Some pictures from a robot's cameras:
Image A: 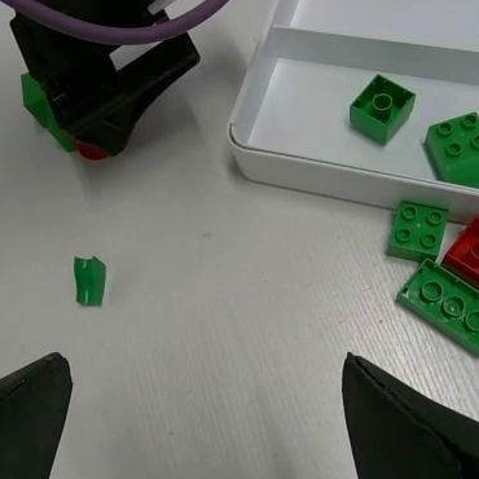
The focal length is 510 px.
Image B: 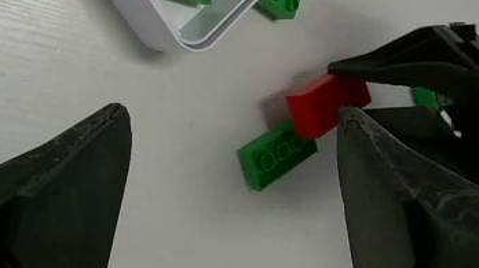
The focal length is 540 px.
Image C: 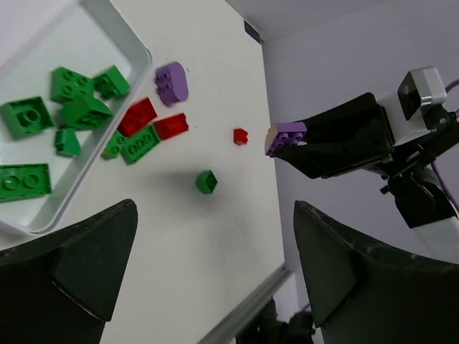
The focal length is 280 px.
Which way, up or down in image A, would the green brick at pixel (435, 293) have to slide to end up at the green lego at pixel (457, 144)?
up
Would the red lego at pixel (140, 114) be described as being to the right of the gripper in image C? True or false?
false
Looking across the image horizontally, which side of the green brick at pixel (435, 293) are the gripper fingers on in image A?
left
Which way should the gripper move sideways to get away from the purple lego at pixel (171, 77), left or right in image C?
right
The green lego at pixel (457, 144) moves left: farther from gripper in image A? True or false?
false
